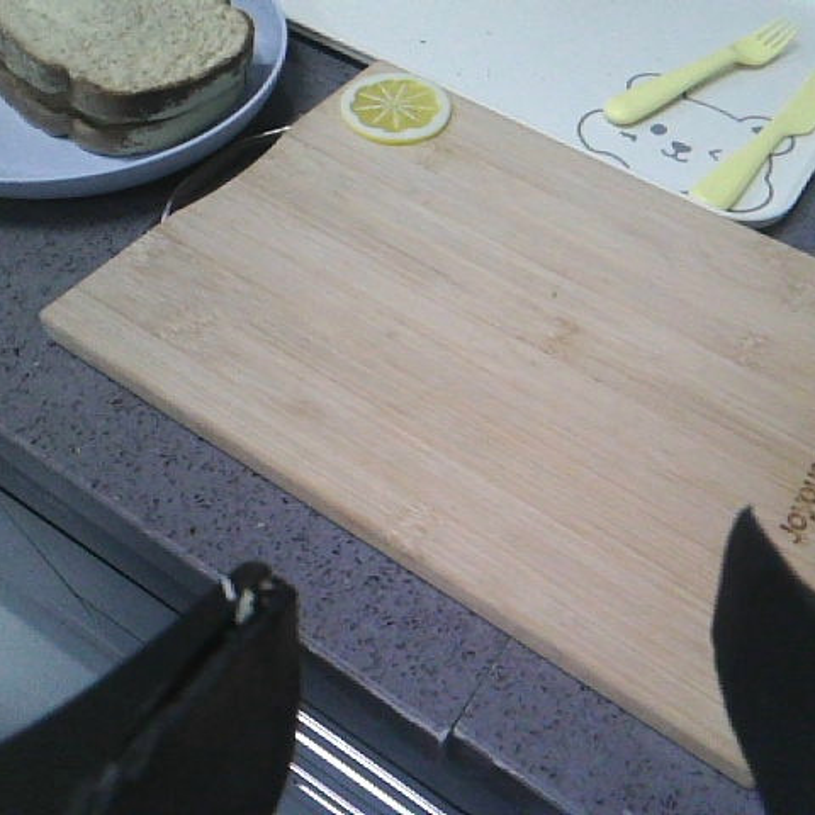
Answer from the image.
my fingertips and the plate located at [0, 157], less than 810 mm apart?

Yes.

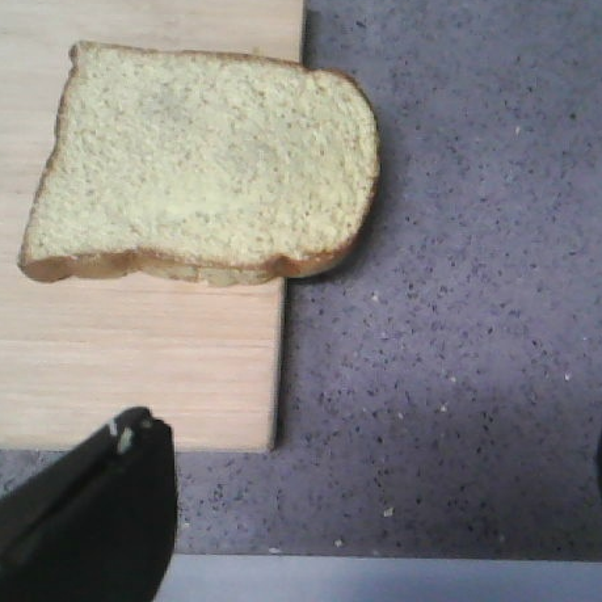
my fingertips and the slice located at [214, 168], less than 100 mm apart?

No.

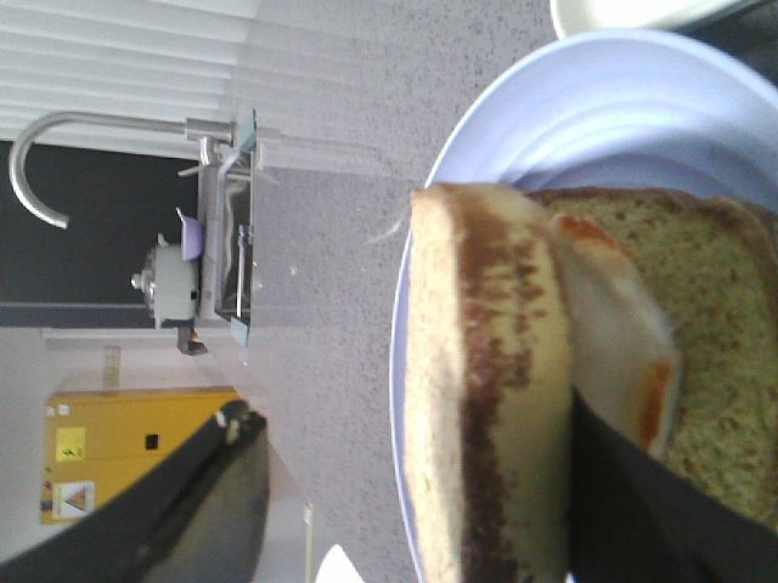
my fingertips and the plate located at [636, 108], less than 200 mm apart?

Yes.

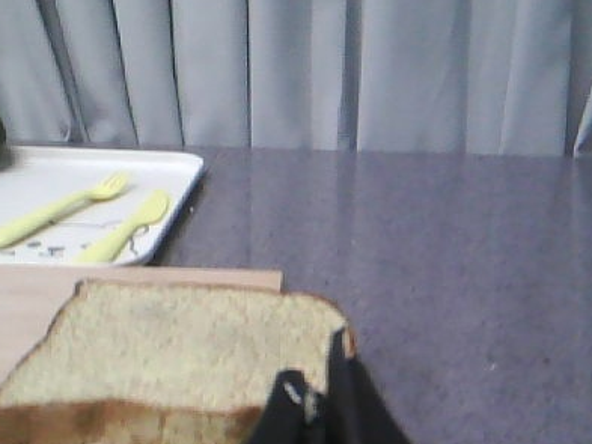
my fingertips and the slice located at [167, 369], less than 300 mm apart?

Yes.

